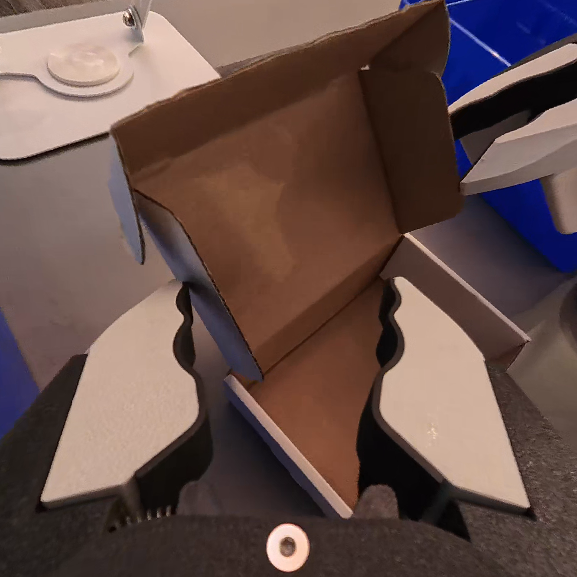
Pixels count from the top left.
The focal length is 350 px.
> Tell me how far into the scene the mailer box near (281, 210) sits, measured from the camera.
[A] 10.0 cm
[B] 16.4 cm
B
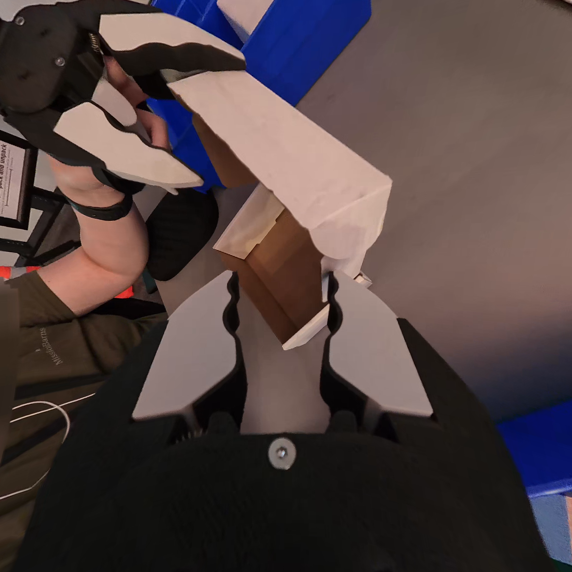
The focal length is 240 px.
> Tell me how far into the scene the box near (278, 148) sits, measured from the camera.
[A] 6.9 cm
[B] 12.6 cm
B
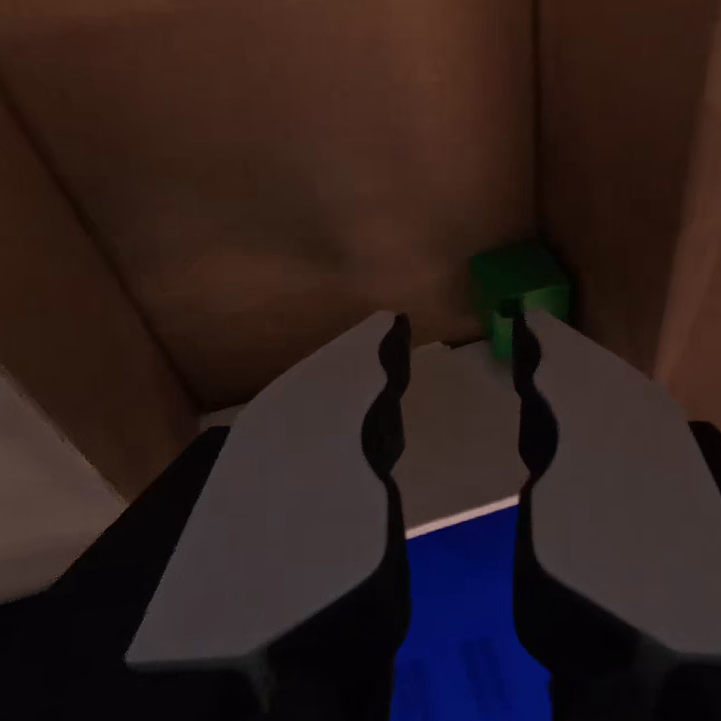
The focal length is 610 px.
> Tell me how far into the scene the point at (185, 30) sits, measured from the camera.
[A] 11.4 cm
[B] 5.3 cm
A
